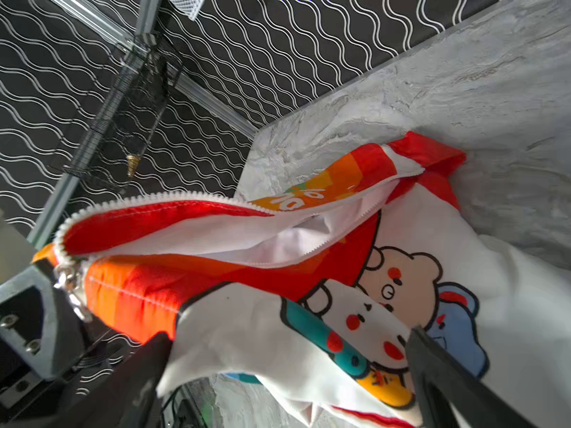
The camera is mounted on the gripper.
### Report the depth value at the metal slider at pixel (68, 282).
12.6 cm

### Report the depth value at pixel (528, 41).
27.5 cm

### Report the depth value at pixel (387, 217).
26.7 cm

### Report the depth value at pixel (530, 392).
15.8 cm

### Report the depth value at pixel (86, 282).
12.3 cm

